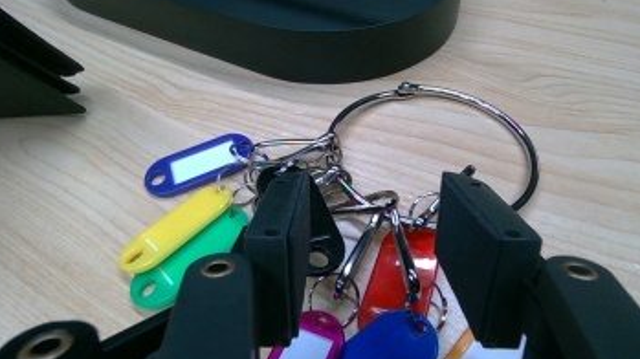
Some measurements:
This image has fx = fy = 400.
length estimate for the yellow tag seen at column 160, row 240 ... 4.5 cm
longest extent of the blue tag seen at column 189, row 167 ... 4.7 cm
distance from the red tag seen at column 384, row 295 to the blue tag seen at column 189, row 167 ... 9.6 cm
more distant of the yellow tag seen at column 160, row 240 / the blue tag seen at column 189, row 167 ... the blue tag
